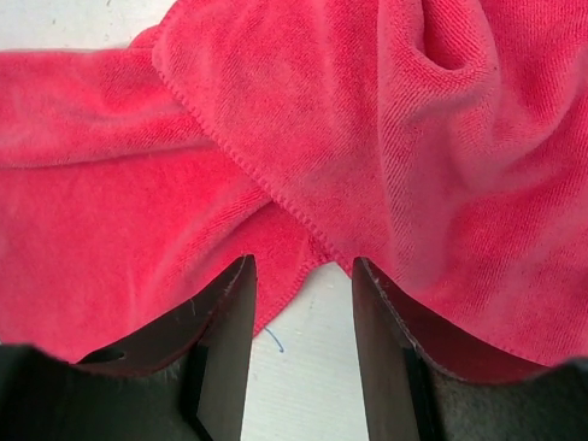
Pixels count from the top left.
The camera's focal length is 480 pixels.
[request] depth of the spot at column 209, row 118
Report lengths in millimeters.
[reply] I'd estimate 223mm.
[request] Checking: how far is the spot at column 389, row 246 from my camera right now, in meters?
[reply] Maybe 0.213m.
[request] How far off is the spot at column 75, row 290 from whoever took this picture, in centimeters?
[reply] 31.9cm or so.
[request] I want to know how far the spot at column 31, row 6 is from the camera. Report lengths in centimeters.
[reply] Close to 28.9cm.
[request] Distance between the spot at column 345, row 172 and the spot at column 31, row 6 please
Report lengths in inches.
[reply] Around 9.0in, point to point.
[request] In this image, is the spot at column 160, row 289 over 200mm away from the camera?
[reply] yes
